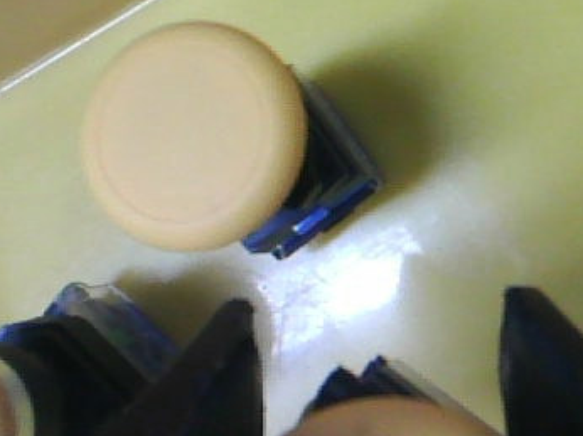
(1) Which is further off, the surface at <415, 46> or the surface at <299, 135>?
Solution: The surface at <415, 46>.
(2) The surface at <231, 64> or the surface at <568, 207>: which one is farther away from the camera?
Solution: The surface at <568, 207>.
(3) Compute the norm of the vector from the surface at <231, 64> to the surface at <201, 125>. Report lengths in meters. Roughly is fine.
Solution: About 0.01m.
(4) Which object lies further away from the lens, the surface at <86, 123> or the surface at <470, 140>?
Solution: The surface at <470, 140>.
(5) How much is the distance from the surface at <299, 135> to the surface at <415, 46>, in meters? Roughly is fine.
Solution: About 0.08m.
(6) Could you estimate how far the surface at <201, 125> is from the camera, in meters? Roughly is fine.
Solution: About 0.14m.
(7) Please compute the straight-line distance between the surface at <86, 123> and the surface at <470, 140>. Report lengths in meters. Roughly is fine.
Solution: About 0.10m.
